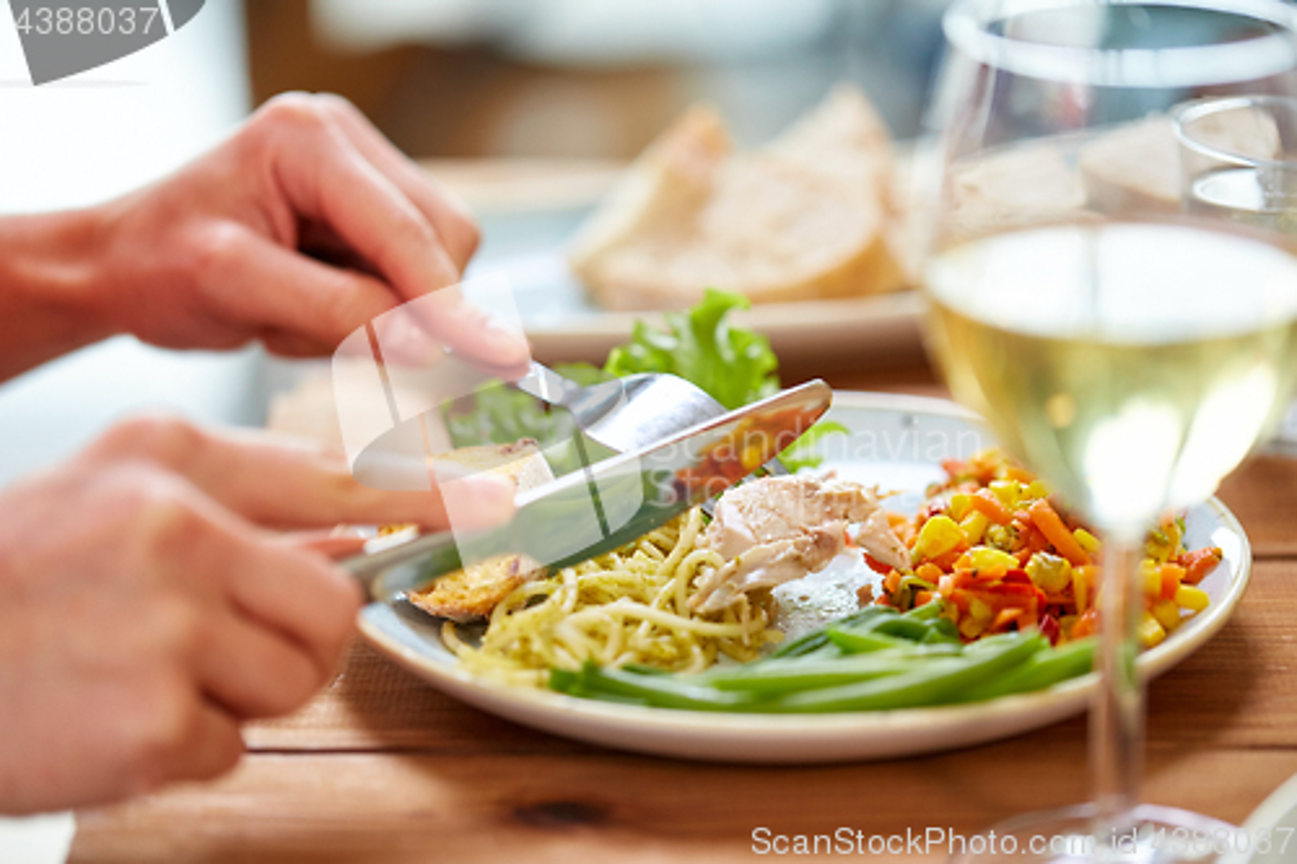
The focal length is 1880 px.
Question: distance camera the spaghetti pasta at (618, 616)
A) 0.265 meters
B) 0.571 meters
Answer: B

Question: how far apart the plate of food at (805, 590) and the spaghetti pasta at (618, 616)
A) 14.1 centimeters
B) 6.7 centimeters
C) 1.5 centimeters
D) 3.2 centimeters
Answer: B

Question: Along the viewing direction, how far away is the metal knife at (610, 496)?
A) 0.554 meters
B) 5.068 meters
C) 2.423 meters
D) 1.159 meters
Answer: A

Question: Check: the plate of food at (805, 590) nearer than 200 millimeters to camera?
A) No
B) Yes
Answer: A

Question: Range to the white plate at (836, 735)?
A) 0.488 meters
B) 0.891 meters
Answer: A

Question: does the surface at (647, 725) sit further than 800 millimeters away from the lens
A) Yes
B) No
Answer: B

